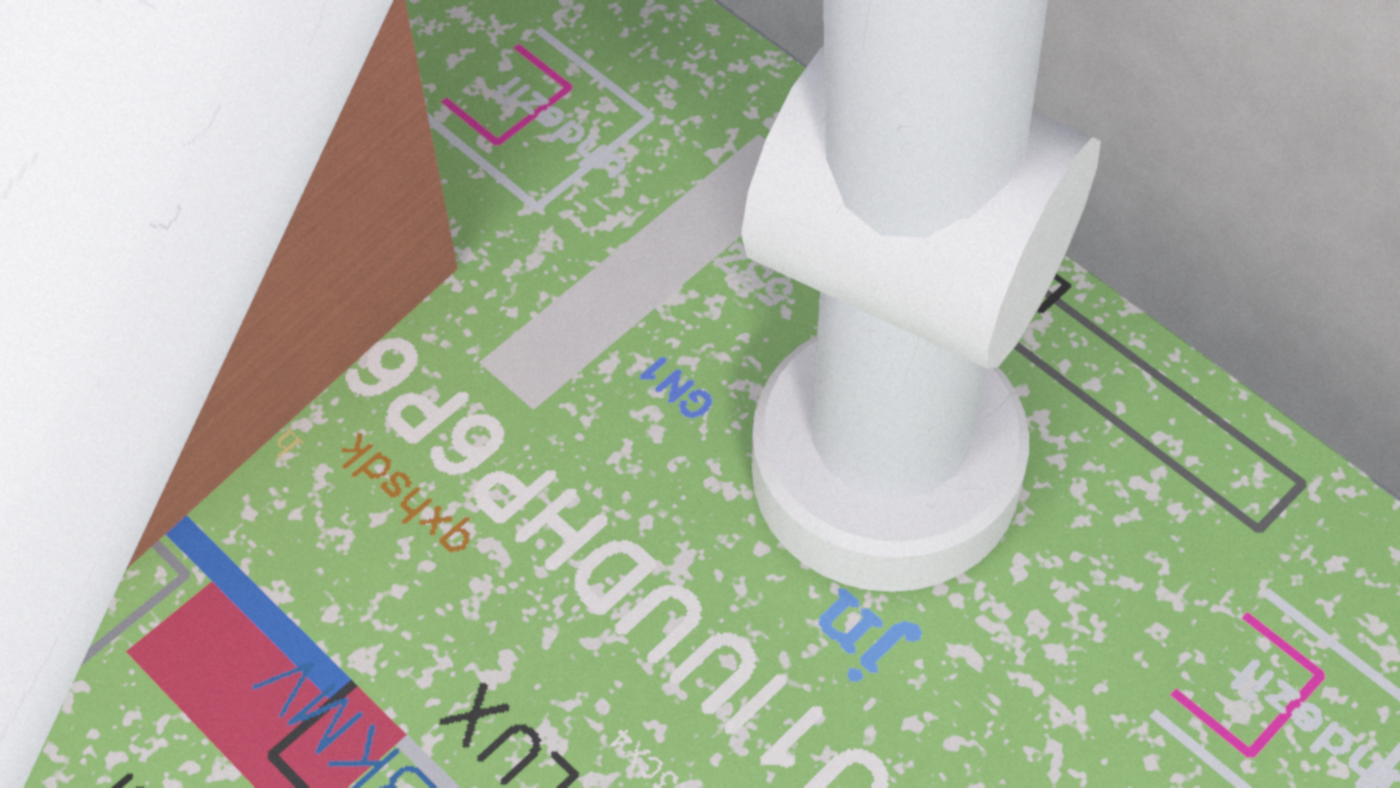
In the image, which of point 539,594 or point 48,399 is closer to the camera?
point 48,399

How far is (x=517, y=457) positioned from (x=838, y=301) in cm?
18.2

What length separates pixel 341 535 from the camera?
759 mm

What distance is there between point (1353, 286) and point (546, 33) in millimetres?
583

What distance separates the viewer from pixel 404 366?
2.615 feet

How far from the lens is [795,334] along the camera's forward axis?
0.802 m

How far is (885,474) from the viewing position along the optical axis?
71.0 cm

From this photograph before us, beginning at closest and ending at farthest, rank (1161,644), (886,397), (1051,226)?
(1051,226) < (886,397) < (1161,644)

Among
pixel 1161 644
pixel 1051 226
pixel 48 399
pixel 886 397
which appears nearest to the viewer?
pixel 48 399

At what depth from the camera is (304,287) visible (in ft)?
2.426

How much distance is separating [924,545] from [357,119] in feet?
0.801

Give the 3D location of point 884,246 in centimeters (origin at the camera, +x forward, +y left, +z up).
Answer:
(59.3, -5.3, 4.2)

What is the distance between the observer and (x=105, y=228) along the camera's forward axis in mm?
177

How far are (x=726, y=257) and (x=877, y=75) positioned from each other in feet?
0.985

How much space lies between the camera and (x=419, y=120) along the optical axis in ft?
2.417

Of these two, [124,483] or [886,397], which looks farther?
[886,397]

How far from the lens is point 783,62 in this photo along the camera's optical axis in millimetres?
875

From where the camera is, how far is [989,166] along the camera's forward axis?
1.849 ft

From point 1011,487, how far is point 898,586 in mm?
54

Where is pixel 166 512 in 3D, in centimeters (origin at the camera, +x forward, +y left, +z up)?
(75.2, 19.5, -4.3)

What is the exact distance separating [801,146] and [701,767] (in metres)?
0.232

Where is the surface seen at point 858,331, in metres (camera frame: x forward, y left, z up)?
(0.645, -0.050, 0.020)
